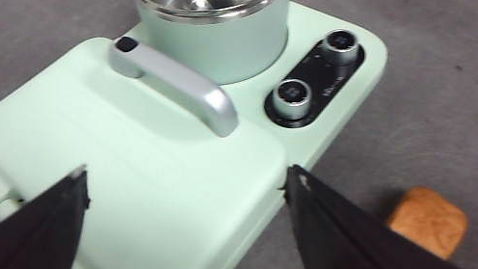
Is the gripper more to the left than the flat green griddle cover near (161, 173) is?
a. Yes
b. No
b.
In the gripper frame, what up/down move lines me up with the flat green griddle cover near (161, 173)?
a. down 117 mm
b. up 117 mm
a.
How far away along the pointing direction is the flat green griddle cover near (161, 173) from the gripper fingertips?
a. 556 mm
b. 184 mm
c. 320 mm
b.
